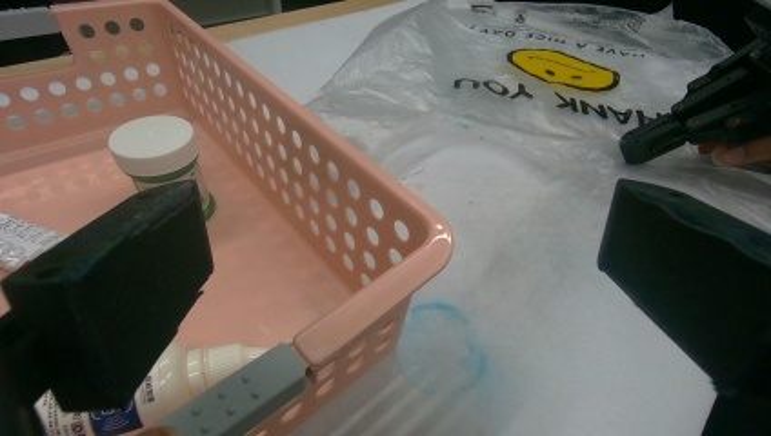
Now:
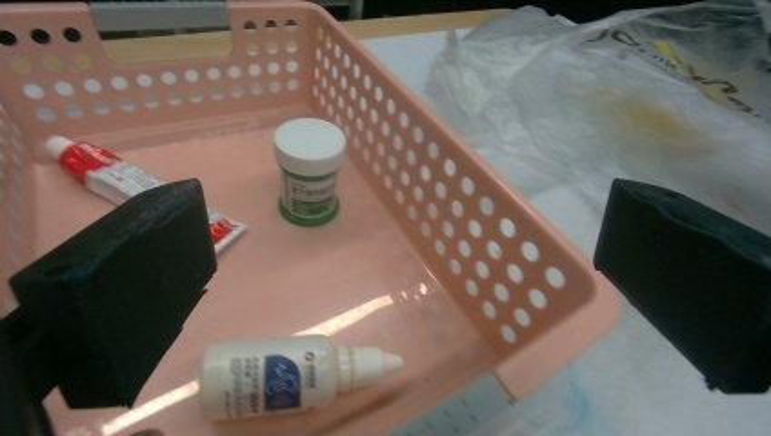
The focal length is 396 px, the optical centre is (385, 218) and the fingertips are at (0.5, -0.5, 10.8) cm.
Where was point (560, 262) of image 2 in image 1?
[401, 212]
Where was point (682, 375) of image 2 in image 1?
[582, 310]
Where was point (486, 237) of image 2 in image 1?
[342, 204]
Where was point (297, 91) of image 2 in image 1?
[168, 96]
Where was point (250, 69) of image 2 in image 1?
[102, 78]
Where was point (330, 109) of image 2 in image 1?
[201, 109]
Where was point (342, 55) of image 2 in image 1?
[192, 47]
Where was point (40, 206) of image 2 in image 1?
out of view
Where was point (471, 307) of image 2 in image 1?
[354, 283]
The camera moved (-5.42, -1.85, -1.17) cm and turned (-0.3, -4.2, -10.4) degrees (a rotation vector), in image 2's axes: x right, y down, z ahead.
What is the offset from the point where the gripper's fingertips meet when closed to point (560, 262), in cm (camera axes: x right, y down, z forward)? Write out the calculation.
Same point in image 1: (401, 212)
Lens distortion: small
Corrected for the turn = (401, 212) rotated by (0.3, 4.2, 10.4) degrees = (431, 216)
Parallax in x = 431 - 560 = -129 px
Pixels from centre = 431 - 385 = 46 px
Depth = (focal length * move right - pixels from centre * move ahead) / parallax = (396 * (-5.42) - 46 * (-1.17)) / (-129) = (-2146.32 - (-53.82)) / (-129) = -2092.5 / (-129) = 16.2 cm
Right of the camera = (x - centre x) * depth / focal length = (560 - 385) * 16.2 / 396 = 7.2 cm
Down from the camera = (y - centre y) * depth / focal length = (262 - 218) * 16.2 / 396 = 1.8 cm
Offset = (right, down, depth) - fingertips = (7.2, 1.8, 16.2) - (0.5, -0.5, 10.8) = (6.7, 2.3, 5.4) cm
Is that point where the fingertips would close? no
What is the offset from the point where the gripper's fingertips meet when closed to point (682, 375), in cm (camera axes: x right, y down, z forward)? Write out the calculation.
Same point in image 1: (582, 310)
Lens distortion: small
Corrected for the turn = (582, 310) rotated by (0.3, 4.2, 10.4) degrees = (598, 349)
Parallax in x = 598 - 682 = -84 px
Pixels from centre = 598 - 385 = 213 px
Depth = (focal length * move right - pixels from centre * move ahead) / parallax = (396 * (-5.42) - 213 * (-1.17)) / (-84) = (-2146.32 - (-249.21)) / (-84) = -1897.11 / (-84) = 22.6 cm
Right of the camera ≈ 17.1 cm
Down from the camera ≈ 9.1 cm
Offset = (right, down, depth) - fingertips = (17.1, 9.1, 22.6) - (0.5, -0.5, 10.8) = (16.6, 9.6, 11.8) cm
Is that point where the fingertips would close? no
